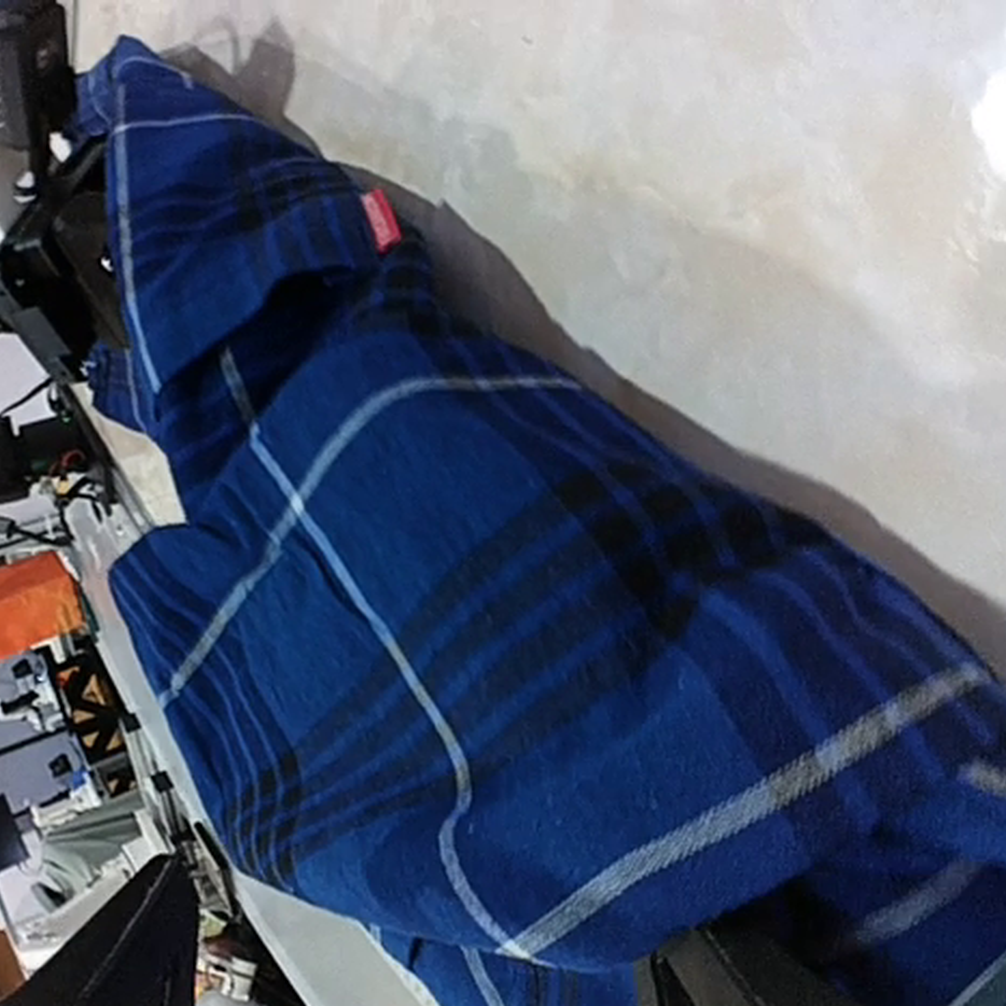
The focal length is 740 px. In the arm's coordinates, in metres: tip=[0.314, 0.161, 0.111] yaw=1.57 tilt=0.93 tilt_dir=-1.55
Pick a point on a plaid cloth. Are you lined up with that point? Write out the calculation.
Plaid cloth: at (522, 694)
Where the gripper would land if lowered straight down: (624, 750)
Error right in the picture ≈ -0.024 m
Error up in the picture ≈ -0.002 m
Picture right, in the arm's axes = (cos(yaw), sin(yaw)) = (cos(1.57), sin(1.57)) = (0.001, 1.000)
Picture up, in the arm's axes = (-sin(yaw), cos(yaw)) = (-1.000, 0.001)
Move = error right × picture right + error up × picture up = -0.024 × (0.001, 1.000) + (-0.002) × (-1.000, 0.001) = (0.002, -0.024) m
Goal = tip + move = (0.314, 0.161) + (0.002, -0.024) = (0.316, 0.137) m
Length of the move = √(0.002² + (-0.024)²) = 0.024 m
Lined up (within 0.02 m)? 0.024 ≥ 0.02, so no
